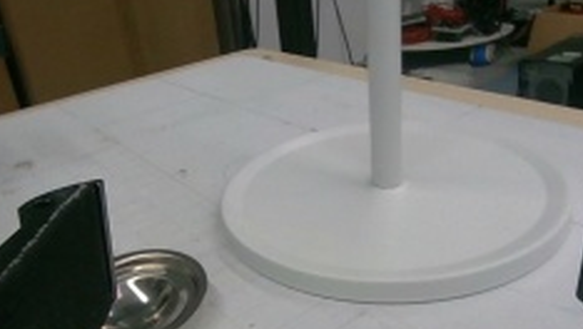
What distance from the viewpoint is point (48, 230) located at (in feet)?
0.251

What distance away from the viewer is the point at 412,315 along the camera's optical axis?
9.36 inches

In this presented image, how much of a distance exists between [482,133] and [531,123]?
43mm

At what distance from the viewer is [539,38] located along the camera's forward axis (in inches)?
99.07

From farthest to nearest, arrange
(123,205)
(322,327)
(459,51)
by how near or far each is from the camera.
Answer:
(459,51) > (123,205) > (322,327)

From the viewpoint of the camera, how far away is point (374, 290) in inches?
9.74

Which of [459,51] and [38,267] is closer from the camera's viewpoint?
[38,267]

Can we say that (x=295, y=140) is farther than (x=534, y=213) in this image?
Yes

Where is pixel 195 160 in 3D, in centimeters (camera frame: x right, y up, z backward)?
(-7.6, 0.3, -43.1)

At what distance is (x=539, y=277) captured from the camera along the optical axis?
251mm

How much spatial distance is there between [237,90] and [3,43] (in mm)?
245

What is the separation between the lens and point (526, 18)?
117.45 inches

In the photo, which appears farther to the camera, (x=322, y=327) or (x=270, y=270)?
(x=270, y=270)

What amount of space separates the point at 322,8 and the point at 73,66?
893 millimetres

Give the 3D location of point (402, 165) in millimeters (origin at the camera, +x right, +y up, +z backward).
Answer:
(67, -1, -330)

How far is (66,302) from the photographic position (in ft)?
0.259

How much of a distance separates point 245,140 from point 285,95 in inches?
4.96

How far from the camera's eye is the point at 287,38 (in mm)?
1621

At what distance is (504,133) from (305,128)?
0.161 meters

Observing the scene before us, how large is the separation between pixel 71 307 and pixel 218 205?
0.910 feet

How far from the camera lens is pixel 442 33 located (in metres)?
2.866

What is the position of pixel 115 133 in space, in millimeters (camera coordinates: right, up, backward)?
(-169, 30, -520)

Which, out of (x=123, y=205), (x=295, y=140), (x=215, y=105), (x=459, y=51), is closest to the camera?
(x=123, y=205)
